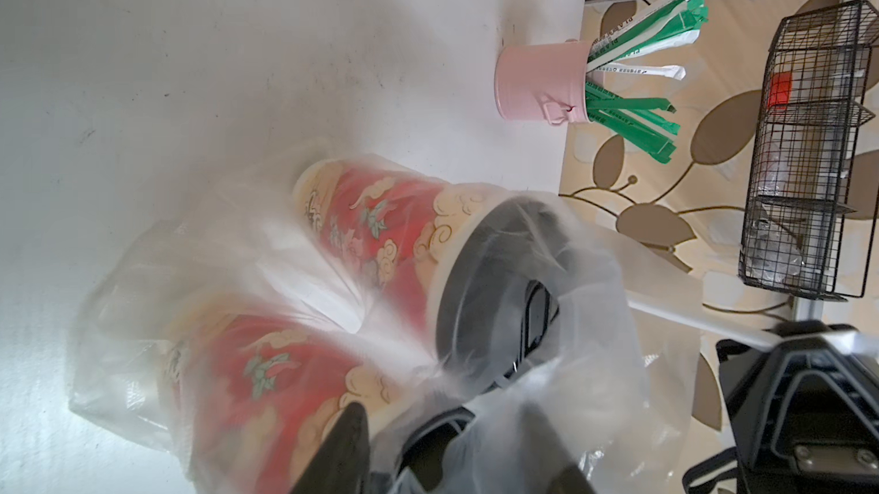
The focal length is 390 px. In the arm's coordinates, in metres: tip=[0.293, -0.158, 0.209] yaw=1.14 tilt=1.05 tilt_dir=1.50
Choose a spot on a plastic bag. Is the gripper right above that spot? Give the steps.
Plastic bag: pixel (122, 339)
Going straight down, the gripper lands at: (124, 278)
Gap right in the image ≈ -0.005 m
Gap up in the image ≈ -0.028 m
Image right, in the arm's axes = (cos(yaw), sin(yaw)) = (cos(1.14), sin(1.14)) = (0.418, 0.909)
Image up, in the arm's axes = (-sin(yaw), cos(yaw)) = (-0.909, 0.418)
Move = gap right × image right + gap up × image up = -0.005 × (0.418, 0.909) + (-0.028) × (-0.909, 0.418) = (0.023, -0.016) m
Target = tip + move = (0.293, -0.158) + (0.023, -0.016) = (0.316, -0.174) m
Length of the move = √(0.023² + (-0.016)²) = 0.028 m
Lined up (within 0.02 m)? 0.028 ≥ 0.02, so no
